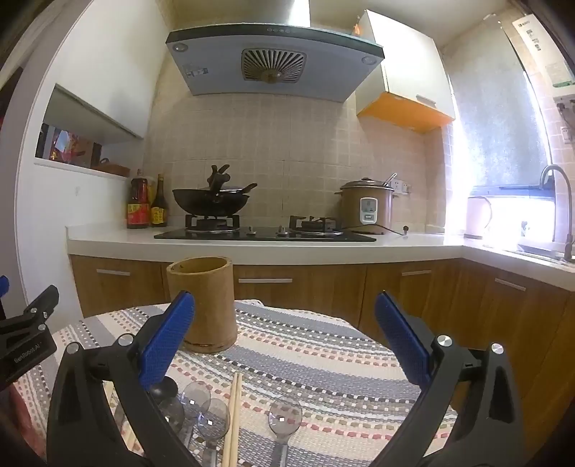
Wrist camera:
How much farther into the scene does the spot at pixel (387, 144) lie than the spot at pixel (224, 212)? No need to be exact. Estimated 409 millimeters.
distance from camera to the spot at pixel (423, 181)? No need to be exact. It's 1271 millimeters away.
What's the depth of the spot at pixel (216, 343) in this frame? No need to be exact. 276 millimeters.
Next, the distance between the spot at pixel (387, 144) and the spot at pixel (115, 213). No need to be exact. My estimate is 1560 millimeters.
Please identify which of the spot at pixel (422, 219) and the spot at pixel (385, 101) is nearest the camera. The spot at pixel (385, 101) is closest.
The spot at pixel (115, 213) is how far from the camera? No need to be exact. Approximately 807 millimeters.
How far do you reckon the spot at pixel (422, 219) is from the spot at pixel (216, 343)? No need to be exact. That's roughly 1463 millimeters.
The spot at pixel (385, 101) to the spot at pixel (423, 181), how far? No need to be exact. 634 millimeters
